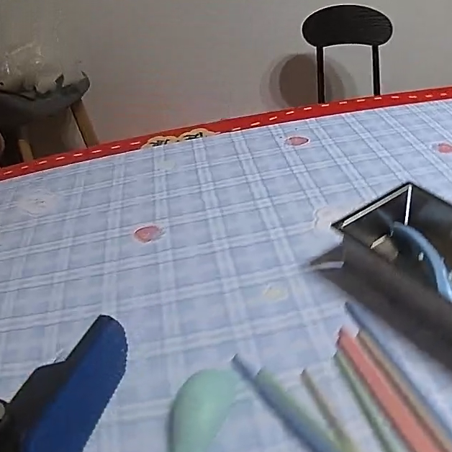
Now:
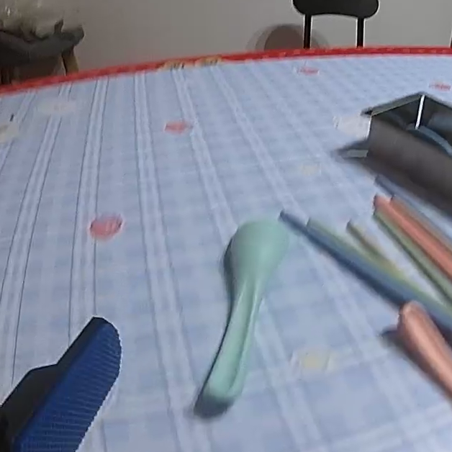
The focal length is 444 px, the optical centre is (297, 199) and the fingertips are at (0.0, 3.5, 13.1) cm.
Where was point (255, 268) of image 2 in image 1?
[195, 435]
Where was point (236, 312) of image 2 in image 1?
out of view
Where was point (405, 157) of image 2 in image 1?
[381, 277]
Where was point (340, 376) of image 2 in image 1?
out of view
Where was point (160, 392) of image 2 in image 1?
out of view
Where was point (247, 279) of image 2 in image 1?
[187, 445]
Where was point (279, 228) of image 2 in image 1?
[229, 378]
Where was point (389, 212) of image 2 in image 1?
[352, 353]
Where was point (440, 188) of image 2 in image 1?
[418, 313]
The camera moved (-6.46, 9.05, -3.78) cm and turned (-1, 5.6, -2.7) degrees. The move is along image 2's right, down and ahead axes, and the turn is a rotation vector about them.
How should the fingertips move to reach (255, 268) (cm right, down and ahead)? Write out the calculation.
In image 1: (195, 435)
Lens distortion: too large to triangulate
Depth by eye ≈ 26.9 cm
Right of the camera = (x - centre x) × depth / focal length = (255 - 297) × 26.9 / 444 = -2.5 cm
Down from the camera = (y - centre y) × depth / focal length = (268 - 199) × 26.9 / 444 = 4.2 cm
Offset = (right, down, depth) - fingertips = (-2.5, 4.2, 26.9) - (0.0, 3.5, 13.1) = (-2.5, 0.7, 13.8) cm
Is that point where the fingertips would close? no
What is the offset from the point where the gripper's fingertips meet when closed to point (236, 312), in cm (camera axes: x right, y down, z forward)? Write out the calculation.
In image 1: out of view, so can't triangulate
Depth by eye ≈ 24.0 cm
Right of the camera ≈ -3.4 cm
Down from the camera ≈ 6.3 cm
Offset = (right, down, depth) - fingertips = (-3.4, 6.3, 24.0) - (0.0, 3.5, 13.1) = (-3.4, 2.8, 10.9) cm
Is that point where the fingertips would close? no
